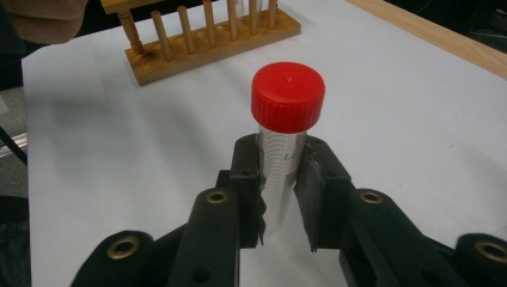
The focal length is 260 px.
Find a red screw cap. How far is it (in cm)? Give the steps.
Position in the image: (287, 83)
Opposite edges: (285, 133), (290, 62)
Size in pixels = √((290 - 285)² + (133 - 62)²) = 71 px
Physical size ≈ 1.7 cm
Distance = focal length · physical size / size in pixels = 260 · 1.7 / 71 = 6.2 cm
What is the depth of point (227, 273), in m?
0.047
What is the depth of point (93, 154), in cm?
25.4
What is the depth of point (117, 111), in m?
0.291
